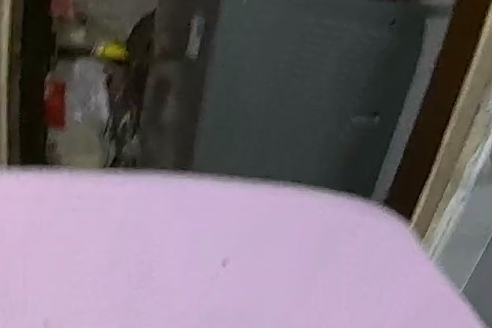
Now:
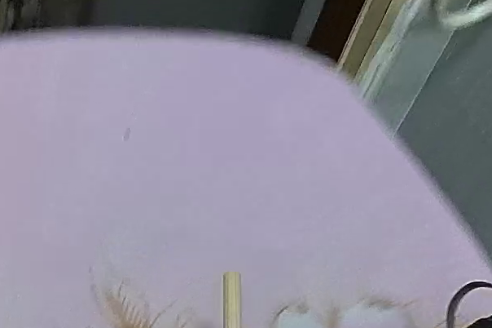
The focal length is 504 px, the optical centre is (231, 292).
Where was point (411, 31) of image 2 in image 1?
[478, 184]
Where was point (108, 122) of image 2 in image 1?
[209, 251]
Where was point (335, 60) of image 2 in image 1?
[407, 216]
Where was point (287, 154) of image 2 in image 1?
[351, 287]
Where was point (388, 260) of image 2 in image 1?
out of view
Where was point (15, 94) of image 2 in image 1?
[136, 220]
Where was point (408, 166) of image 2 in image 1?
[454, 299]
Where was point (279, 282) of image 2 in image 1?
out of view
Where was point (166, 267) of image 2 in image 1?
out of view
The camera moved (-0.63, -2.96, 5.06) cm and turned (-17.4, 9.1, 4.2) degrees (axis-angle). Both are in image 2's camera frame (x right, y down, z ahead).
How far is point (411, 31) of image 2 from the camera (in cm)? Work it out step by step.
Match in image 1: (478, 184)
Lens distortion: too large to triangulate
Estimated depth ≈ 65.9 cm
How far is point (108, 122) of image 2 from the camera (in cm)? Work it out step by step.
Match in image 1: (209, 251)
Lens distortion: too large to triangulate
Estimated depth ≈ 22.2 cm
